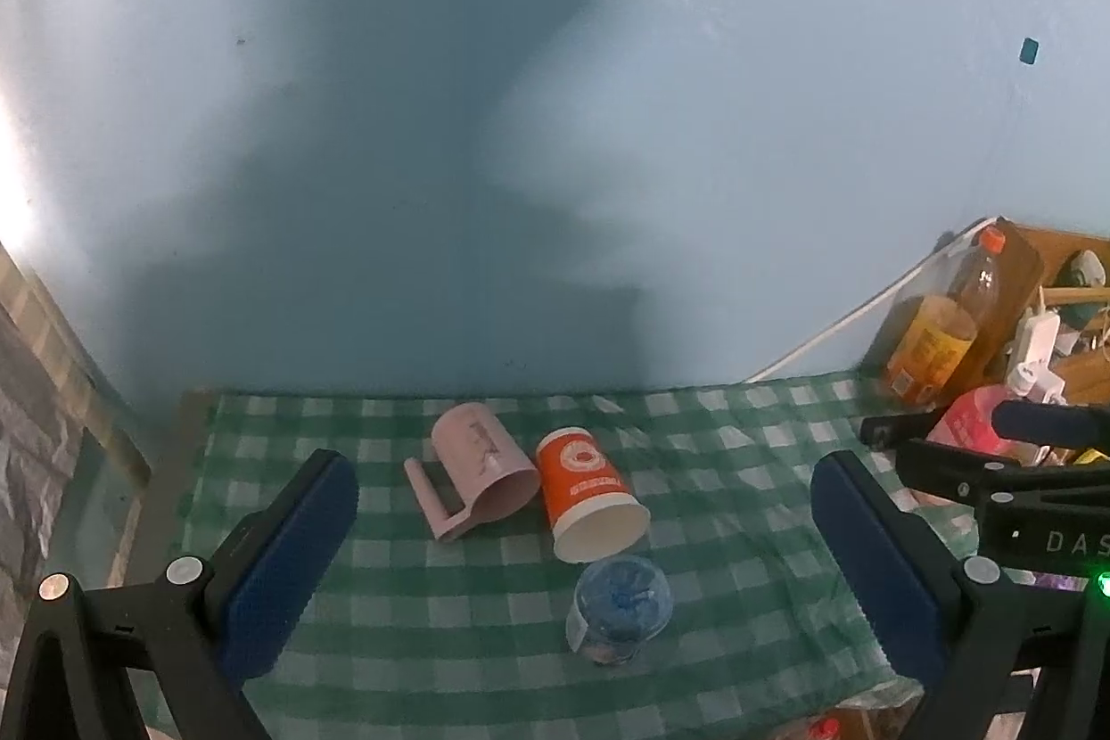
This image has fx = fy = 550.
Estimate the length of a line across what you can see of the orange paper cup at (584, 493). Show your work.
Physical span ≈ 7.0 cm
Endpoints: (544, 501), (625, 485)
Apparent span = √((625 − 544)² + (501 − 485)²) = 83 px
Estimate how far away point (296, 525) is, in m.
0.087
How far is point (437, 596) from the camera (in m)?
0.406
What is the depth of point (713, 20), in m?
0.373
